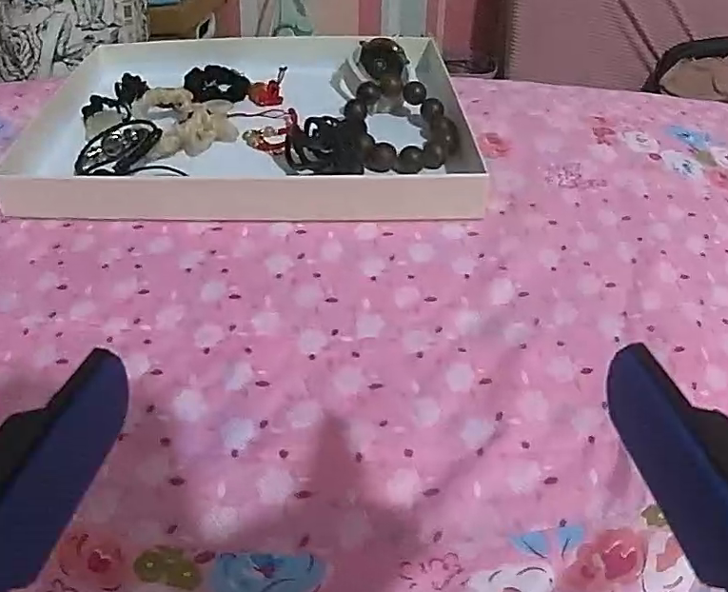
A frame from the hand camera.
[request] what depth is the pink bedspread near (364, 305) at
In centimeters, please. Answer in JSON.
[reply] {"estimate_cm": 31.1}
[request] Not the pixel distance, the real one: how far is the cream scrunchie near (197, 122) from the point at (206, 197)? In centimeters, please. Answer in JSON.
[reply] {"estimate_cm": 9.3}
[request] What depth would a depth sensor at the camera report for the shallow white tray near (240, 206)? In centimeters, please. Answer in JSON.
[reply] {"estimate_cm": 35.0}
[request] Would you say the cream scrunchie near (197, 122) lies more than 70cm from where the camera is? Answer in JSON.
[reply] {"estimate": false}
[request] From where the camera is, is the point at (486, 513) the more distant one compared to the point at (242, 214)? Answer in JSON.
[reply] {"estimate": false}
